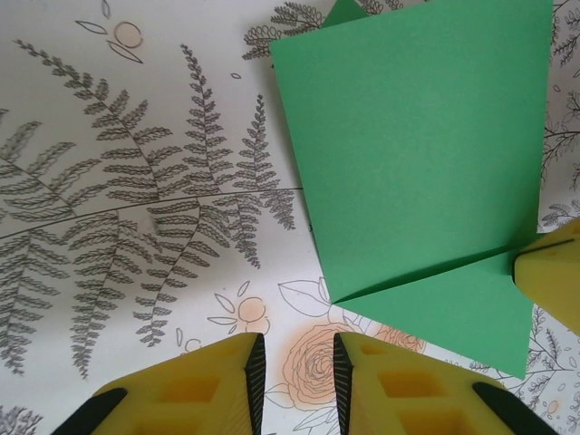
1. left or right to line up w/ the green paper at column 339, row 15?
right
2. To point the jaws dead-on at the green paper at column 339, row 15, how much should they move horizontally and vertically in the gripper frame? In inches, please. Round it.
right: 1 in, up: 3 in
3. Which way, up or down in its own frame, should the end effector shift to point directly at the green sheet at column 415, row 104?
up
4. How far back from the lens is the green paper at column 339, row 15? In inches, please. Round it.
5 in
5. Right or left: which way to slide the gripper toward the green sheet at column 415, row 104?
right
